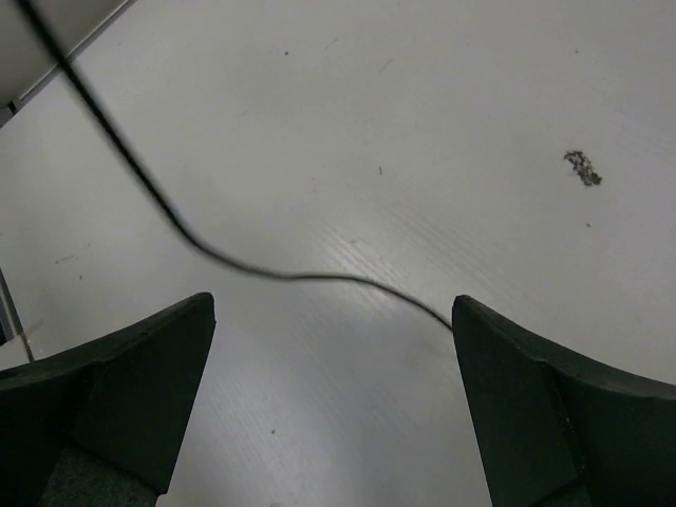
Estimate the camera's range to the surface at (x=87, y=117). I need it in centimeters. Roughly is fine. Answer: Looks like 45 centimeters.
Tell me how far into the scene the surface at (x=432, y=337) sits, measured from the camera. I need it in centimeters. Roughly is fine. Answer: It's roughly 25 centimeters from the lens.
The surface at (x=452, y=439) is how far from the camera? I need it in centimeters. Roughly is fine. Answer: Its depth is about 22 centimeters.
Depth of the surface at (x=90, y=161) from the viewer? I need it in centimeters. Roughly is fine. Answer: Estimated at 42 centimeters.
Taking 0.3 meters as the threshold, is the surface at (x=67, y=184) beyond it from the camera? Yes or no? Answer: yes
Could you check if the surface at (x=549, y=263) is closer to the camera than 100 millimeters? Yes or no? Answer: no
